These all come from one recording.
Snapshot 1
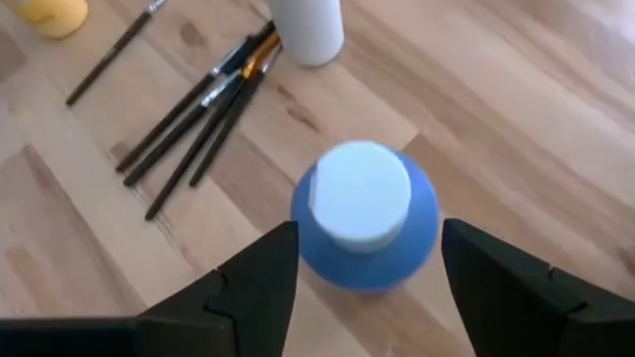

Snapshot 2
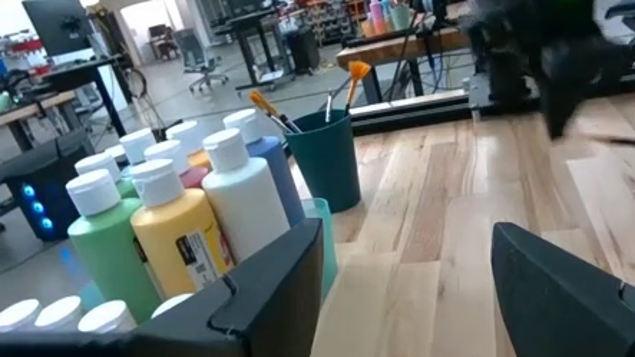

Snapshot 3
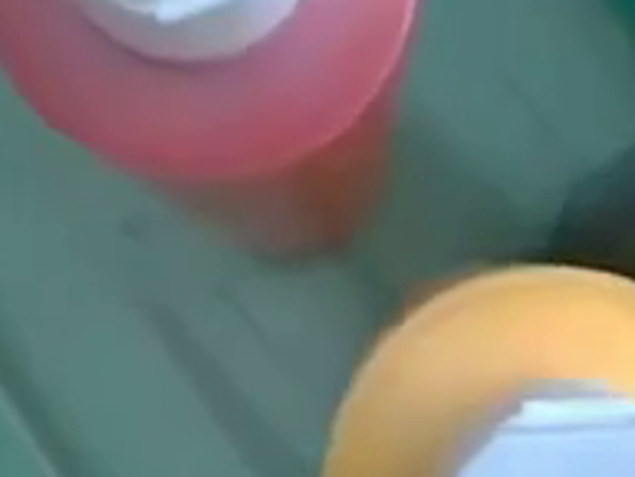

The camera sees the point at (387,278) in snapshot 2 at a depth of 362 mm.
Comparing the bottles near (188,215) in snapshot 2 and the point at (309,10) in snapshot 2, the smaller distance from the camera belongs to the bottles near (188,215) in snapshot 2.
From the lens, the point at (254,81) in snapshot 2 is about 4279 mm away.
